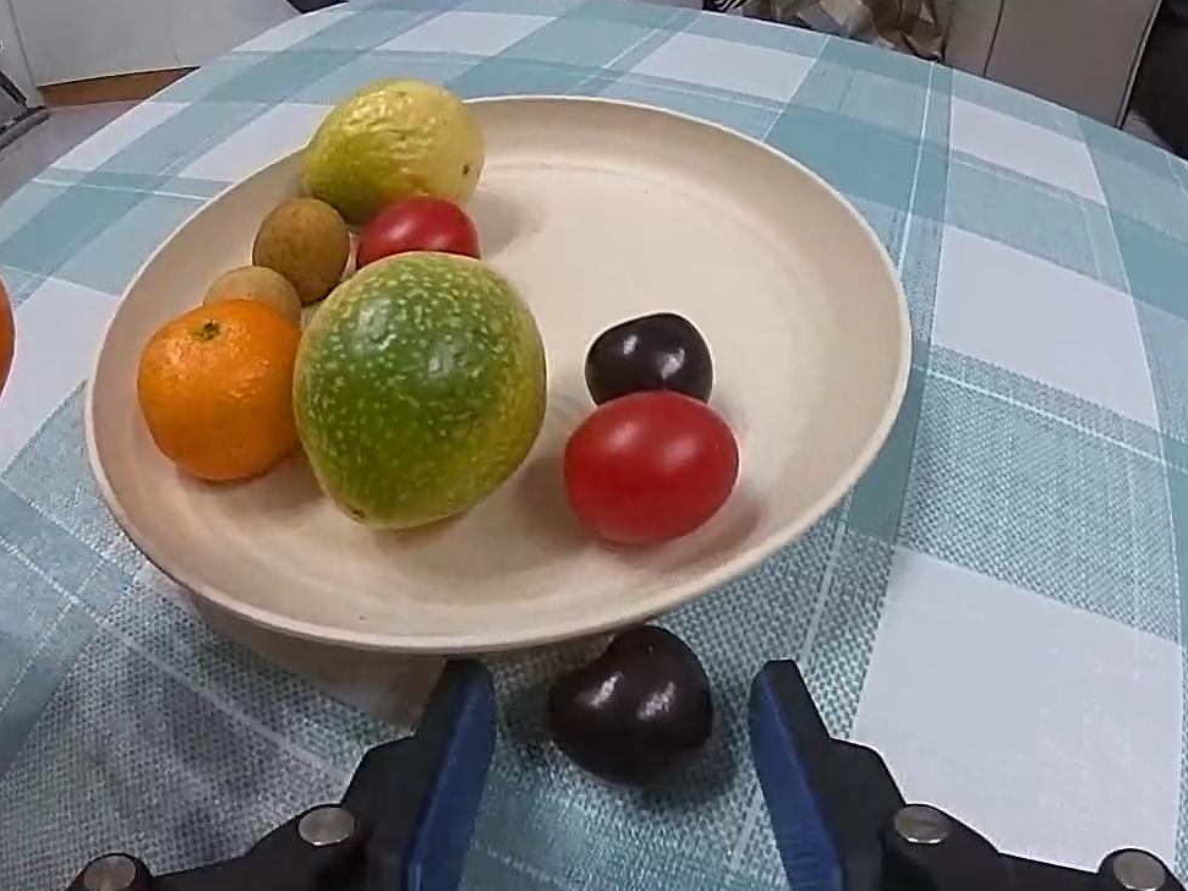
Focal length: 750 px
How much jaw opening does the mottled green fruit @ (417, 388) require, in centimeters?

Approximately 4.6 centimeters.

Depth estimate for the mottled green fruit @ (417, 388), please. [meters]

0.117 meters or so.

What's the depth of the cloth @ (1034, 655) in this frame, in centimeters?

Close to 13.7 centimeters.

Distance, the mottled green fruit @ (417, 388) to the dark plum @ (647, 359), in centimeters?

roughly 5.1 centimeters

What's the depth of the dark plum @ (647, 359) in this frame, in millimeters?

Its depth is about 149 millimeters.

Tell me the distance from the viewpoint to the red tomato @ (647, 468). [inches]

5.1 inches, roughly.

